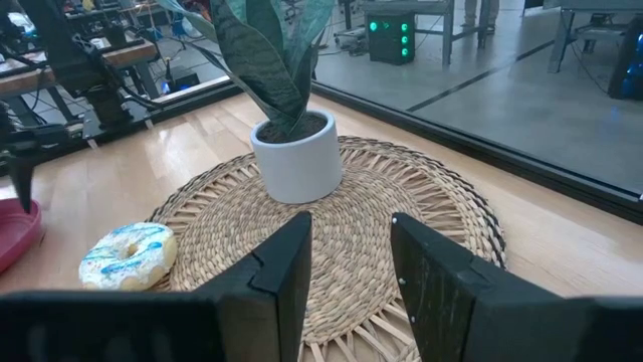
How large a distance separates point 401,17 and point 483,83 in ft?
2.919

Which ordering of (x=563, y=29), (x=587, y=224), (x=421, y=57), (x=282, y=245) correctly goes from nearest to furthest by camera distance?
(x=282, y=245) < (x=587, y=224) < (x=563, y=29) < (x=421, y=57)

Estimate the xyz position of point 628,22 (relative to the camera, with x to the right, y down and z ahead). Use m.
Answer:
(1.716, -0.869, 1.787)

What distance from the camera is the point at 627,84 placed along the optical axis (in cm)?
184.7

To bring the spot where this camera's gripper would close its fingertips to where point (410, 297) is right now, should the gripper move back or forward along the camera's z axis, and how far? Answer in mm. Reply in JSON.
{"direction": "back", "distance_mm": 21}

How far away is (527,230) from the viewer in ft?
0.946

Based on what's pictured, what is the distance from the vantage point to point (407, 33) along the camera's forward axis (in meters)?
2.772

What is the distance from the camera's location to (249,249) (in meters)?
0.320

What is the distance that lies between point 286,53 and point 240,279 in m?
0.279

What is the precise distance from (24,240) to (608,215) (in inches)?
24.04

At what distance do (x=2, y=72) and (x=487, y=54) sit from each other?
3333 millimetres

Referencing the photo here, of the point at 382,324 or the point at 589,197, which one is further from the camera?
the point at 589,197

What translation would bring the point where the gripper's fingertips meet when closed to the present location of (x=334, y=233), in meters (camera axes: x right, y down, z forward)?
(0.003, 0.036, 0.211)

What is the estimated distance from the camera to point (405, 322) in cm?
23.2

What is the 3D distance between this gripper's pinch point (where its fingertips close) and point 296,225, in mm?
21

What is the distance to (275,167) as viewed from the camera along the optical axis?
0.345 metres

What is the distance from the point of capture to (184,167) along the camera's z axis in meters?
0.494

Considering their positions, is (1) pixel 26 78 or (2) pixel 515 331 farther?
(1) pixel 26 78

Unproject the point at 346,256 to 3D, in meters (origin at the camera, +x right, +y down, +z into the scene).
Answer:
(0.023, 0.070, 0.292)

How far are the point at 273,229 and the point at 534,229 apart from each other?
24.7 centimetres

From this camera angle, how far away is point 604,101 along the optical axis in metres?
1.910

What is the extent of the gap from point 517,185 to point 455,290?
1.082ft

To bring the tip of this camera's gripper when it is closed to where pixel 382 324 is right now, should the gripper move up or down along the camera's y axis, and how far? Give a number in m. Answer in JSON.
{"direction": "down", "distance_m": 0.087}

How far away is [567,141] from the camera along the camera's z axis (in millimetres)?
1632

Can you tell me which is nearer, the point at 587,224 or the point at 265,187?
the point at 587,224

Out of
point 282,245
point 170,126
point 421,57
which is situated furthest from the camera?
point 421,57

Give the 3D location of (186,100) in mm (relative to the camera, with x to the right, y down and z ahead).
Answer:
(-307, -180, 734)
